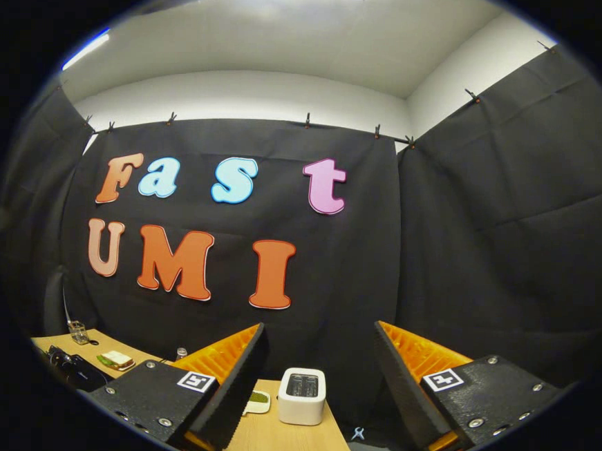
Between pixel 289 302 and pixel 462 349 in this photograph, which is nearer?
pixel 462 349

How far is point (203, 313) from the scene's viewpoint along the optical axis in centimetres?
81.9

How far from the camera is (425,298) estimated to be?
780 millimetres

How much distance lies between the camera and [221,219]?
93.3 centimetres

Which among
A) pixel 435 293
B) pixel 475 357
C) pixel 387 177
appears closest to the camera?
pixel 475 357

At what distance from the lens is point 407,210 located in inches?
40.21

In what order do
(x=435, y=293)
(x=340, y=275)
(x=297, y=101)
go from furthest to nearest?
(x=297, y=101) > (x=340, y=275) > (x=435, y=293)

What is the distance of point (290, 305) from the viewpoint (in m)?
0.87

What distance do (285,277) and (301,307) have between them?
161mm

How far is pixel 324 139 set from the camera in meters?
1.13

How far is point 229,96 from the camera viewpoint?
69.91 inches

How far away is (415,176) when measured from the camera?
102.8cm

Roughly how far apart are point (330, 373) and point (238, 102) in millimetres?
2429

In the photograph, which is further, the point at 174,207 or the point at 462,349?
the point at 174,207

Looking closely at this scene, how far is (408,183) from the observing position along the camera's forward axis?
1.07 meters

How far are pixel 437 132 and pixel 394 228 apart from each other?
24.51 inches

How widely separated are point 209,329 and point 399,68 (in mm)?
2833

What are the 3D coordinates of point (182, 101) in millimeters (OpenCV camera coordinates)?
(-1257, -1430, 1692)

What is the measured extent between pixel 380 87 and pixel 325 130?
1634 mm

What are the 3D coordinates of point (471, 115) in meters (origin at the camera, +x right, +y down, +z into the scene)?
(0.725, -0.556, 0.634)

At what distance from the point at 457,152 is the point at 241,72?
238.4 centimetres

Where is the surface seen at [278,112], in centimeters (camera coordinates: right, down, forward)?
(-22.7, -119.1, 180.7)

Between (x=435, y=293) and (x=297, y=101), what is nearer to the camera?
(x=435, y=293)
